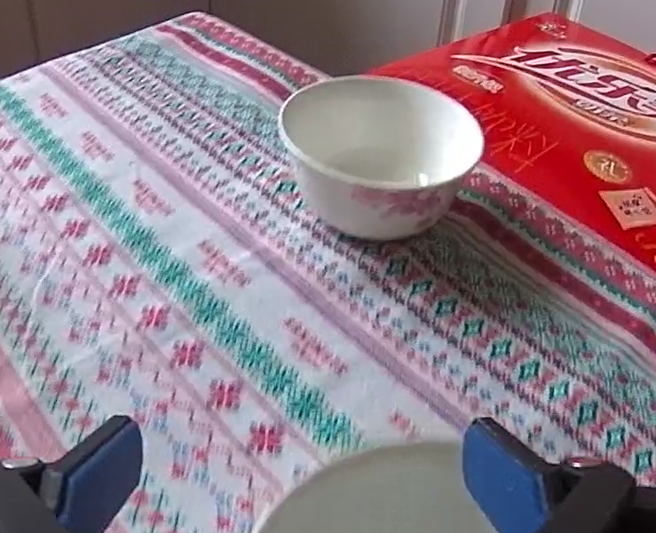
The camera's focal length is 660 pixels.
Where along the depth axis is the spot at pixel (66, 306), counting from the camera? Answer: Approx. 12.2 in.
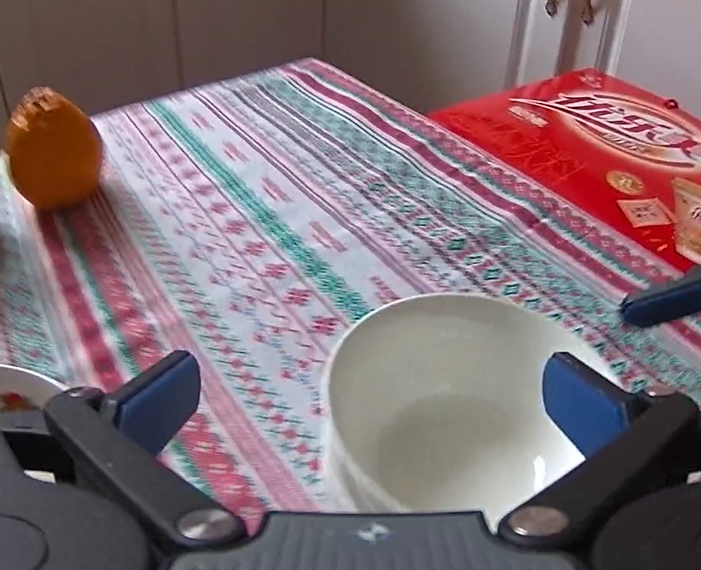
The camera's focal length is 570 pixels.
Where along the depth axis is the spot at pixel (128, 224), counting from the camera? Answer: Approx. 15.5 in.
